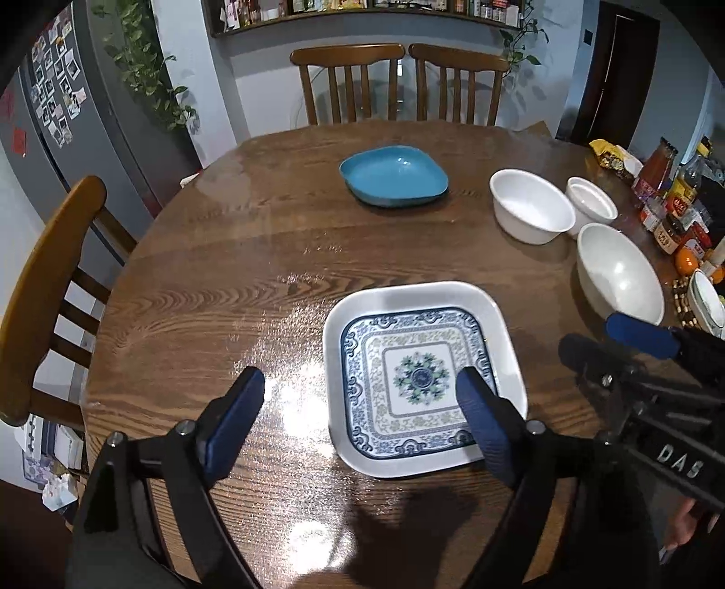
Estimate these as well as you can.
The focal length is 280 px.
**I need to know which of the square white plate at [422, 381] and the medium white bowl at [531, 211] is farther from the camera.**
The medium white bowl

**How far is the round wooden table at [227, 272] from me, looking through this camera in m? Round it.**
Roughly 0.28 m

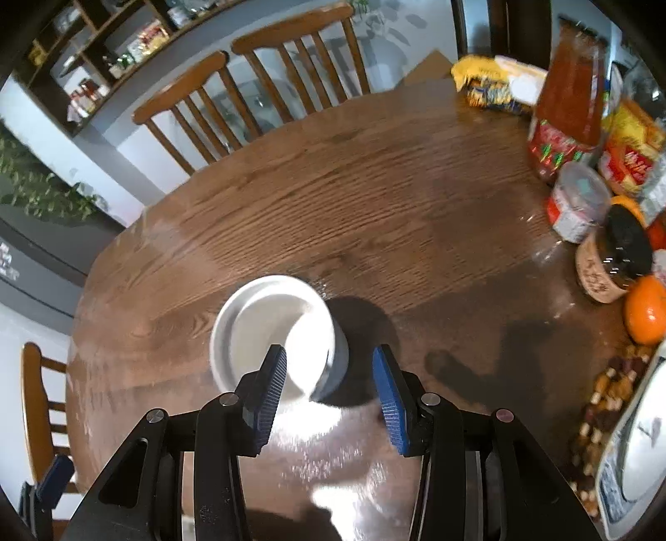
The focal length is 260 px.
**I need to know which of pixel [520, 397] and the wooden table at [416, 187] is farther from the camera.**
The wooden table at [416, 187]

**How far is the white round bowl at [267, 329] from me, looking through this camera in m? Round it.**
Roughly 0.17 m

